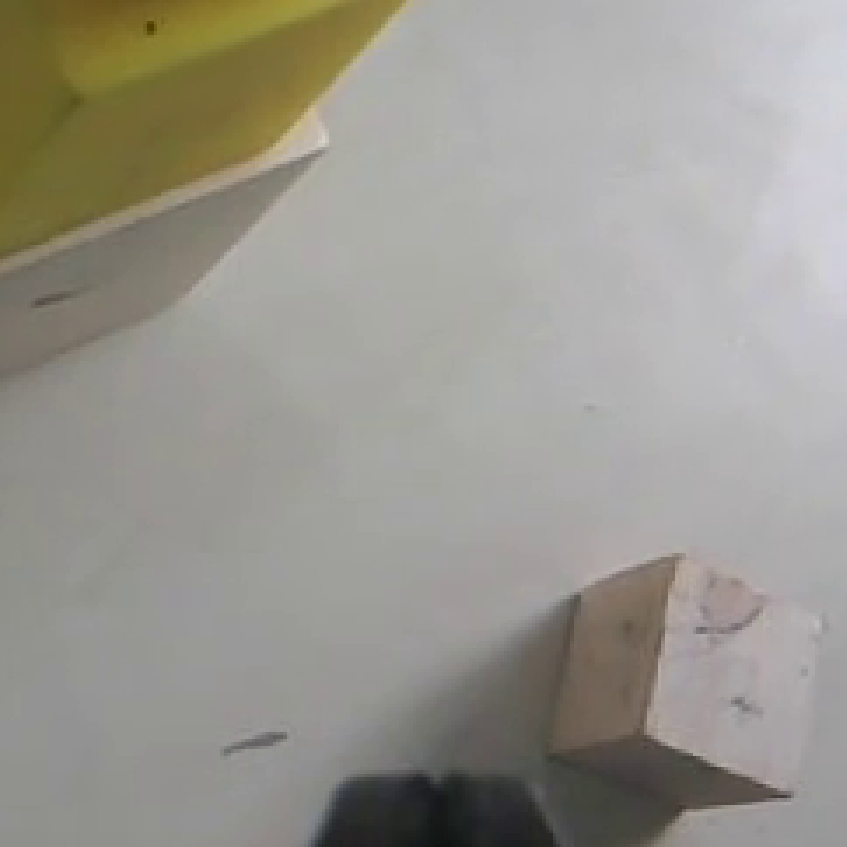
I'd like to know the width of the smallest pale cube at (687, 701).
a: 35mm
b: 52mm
b
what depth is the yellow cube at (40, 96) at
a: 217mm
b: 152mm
a
